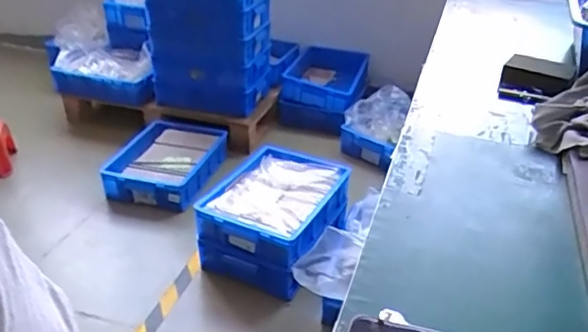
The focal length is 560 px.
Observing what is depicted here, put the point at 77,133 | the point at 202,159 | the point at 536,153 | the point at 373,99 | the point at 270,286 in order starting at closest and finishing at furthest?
the point at 536,153, the point at 270,286, the point at 202,159, the point at 373,99, the point at 77,133

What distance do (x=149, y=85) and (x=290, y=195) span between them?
1.050 meters

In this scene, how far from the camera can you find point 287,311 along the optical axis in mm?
1475

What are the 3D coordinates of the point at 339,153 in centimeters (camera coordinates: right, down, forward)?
(18.6, -5.0, 226.8)

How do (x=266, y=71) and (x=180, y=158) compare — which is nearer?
(x=180, y=158)

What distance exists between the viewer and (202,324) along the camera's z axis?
1.462 metres

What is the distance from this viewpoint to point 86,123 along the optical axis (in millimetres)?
2517

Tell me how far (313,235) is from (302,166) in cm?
24.4

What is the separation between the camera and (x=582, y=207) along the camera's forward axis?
54.0cm

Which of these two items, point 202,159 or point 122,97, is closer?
point 202,159

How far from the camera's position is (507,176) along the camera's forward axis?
2.042 feet

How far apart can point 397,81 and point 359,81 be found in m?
0.162

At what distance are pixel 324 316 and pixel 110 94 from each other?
1.449m

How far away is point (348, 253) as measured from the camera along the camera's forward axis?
4.642 ft

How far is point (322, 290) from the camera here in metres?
1.368

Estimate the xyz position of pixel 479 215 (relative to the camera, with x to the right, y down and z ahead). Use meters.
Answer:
(0.184, 0.049, 0.552)

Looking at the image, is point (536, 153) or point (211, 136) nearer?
point (536, 153)

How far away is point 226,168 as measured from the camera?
2153 millimetres

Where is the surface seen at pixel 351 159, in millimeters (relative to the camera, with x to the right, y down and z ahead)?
(228, -25, 2205)

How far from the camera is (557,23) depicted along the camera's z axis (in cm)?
118.6

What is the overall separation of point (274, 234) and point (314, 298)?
0.208 m

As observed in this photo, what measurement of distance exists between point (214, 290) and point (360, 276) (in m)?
1.144

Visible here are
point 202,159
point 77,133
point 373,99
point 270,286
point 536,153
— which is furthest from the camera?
point 77,133
